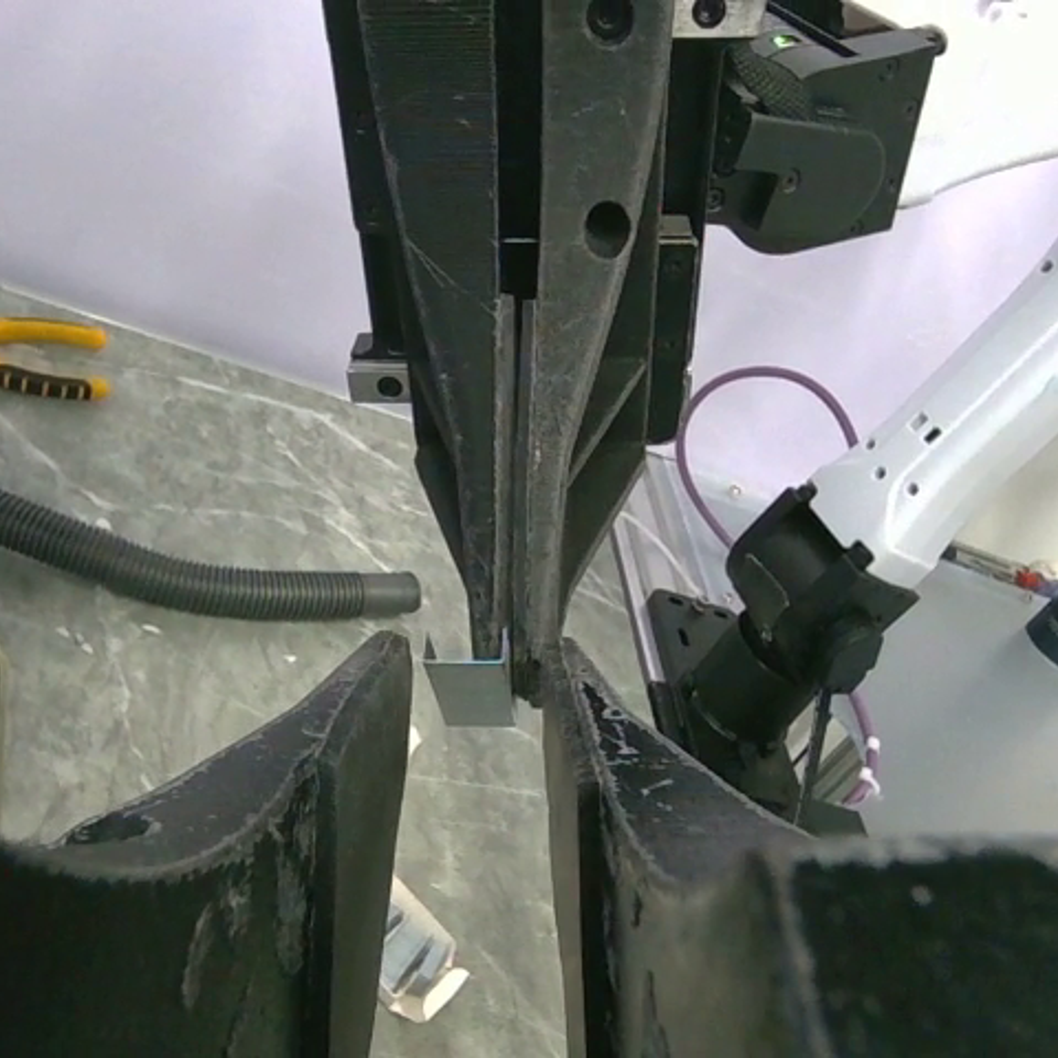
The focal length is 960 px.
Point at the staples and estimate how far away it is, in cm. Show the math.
Location: (472, 691)
Opposite edges: (430, 682), (510, 682)
Size in the image = 510 - 430 = 80 px
True size: about 1.3 cm
Depth = focal length * true size / size in the image = 960 * 1.3 / 80 = 15.6 cm
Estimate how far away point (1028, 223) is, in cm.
70.4
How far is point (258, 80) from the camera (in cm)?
60.0
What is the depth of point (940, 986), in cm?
3.1
